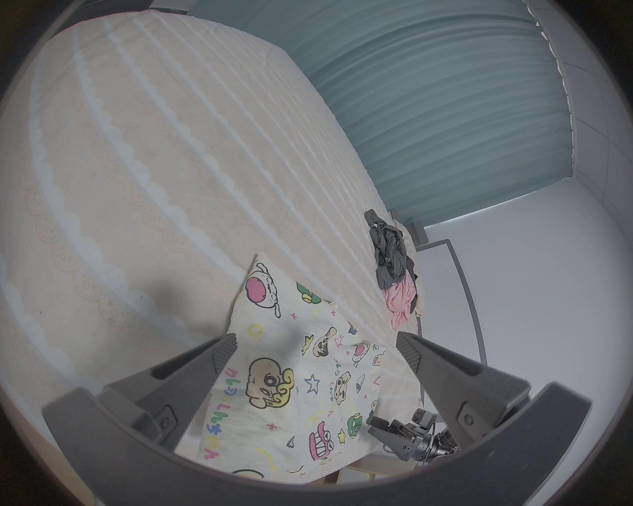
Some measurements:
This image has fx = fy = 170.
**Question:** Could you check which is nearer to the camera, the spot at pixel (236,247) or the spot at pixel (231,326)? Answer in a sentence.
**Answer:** The spot at pixel (231,326) is closer.

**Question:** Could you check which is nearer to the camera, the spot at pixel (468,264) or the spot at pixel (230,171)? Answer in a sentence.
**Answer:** The spot at pixel (230,171) is closer.

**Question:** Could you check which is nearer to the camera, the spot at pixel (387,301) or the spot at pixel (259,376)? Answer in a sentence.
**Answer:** The spot at pixel (259,376) is closer.

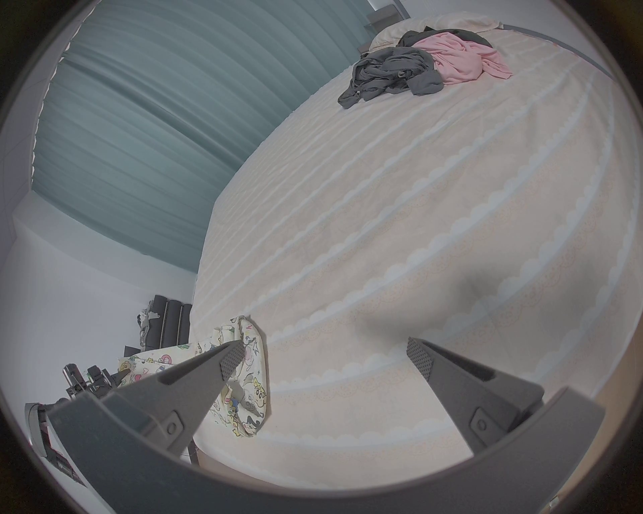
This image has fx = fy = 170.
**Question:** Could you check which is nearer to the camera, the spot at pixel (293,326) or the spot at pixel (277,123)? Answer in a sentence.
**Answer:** The spot at pixel (293,326) is closer.

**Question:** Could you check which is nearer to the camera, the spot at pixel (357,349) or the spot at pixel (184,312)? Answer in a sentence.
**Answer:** The spot at pixel (357,349) is closer.

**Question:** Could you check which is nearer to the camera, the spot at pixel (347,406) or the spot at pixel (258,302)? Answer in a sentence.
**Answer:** The spot at pixel (347,406) is closer.

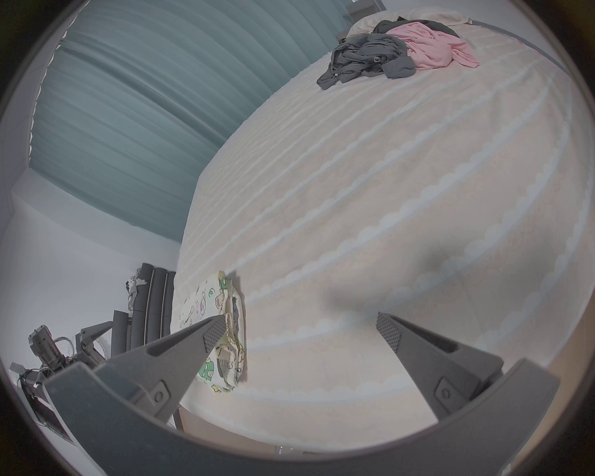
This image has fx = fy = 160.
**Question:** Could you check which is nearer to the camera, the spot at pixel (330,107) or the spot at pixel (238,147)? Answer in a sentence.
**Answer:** The spot at pixel (330,107) is closer.

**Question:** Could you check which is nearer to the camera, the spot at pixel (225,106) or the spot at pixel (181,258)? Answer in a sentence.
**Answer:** The spot at pixel (181,258) is closer.

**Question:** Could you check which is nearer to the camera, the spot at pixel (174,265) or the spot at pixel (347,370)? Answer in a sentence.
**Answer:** The spot at pixel (347,370) is closer.

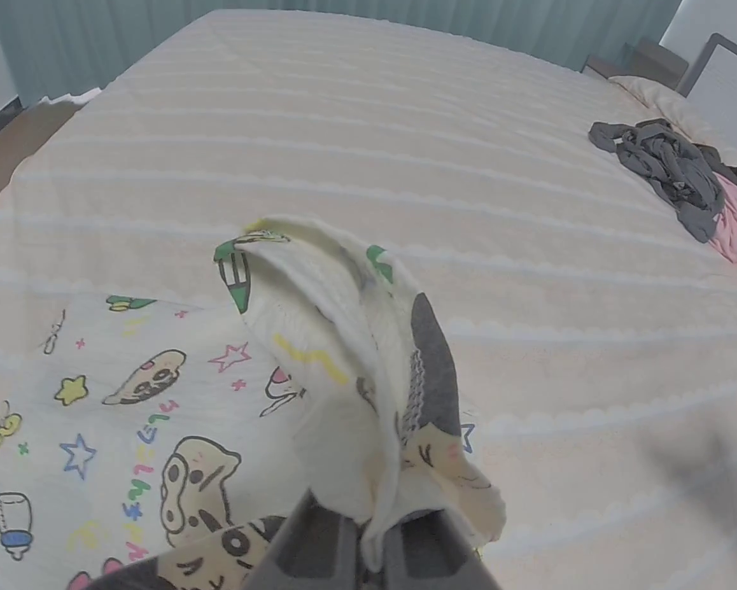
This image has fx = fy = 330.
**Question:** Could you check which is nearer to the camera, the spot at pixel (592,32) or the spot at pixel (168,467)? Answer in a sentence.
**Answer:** The spot at pixel (168,467) is closer.

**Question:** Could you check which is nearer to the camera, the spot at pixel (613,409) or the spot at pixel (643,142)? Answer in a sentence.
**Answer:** The spot at pixel (613,409) is closer.

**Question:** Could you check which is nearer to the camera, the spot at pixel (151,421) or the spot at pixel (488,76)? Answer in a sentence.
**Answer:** The spot at pixel (151,421) is closer.

